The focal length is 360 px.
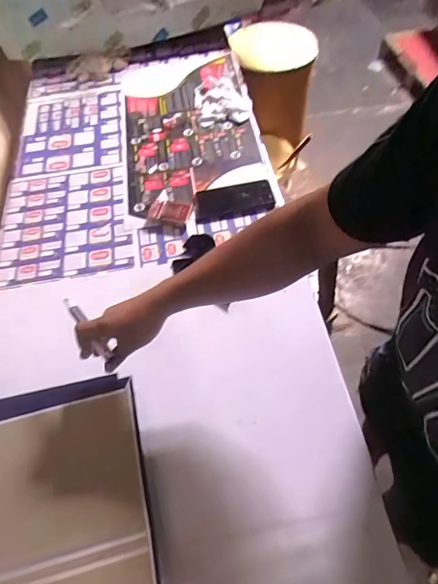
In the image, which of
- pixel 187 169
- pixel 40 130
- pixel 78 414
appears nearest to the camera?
pixel 78 414

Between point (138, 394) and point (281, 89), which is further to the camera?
point (281, 89)

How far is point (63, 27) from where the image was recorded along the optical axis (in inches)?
41.69

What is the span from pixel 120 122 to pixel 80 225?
33.9 cm

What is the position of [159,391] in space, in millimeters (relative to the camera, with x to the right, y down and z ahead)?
(-94, 158, 571)

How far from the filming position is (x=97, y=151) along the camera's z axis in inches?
35.11

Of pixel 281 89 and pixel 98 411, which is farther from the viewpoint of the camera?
pixel 281 89

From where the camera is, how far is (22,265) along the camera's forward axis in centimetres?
72.1

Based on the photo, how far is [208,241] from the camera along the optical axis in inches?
28.53

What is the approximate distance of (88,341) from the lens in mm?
499

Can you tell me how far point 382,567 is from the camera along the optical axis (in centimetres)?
43.7

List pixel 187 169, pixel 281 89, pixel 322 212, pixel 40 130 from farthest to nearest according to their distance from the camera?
pixel 281 89
pixel 40 130
pixel 187 169
pixel 322 212

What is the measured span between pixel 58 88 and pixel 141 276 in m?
0.716

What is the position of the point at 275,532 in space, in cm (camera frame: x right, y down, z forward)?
(7.3, 31.3, 47.1)

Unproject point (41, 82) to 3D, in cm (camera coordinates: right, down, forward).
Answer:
(-51.3, -60.6, 104.6)

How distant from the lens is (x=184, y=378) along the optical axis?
1.937 ft

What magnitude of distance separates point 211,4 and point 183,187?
0.614 metres

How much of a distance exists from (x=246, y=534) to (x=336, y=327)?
3.619 feet

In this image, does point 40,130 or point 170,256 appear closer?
point 170,256

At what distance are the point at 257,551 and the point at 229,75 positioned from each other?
1086mm

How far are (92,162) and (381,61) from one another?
220.7 centimetres

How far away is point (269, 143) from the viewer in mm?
1608

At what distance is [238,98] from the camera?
37.46 inches
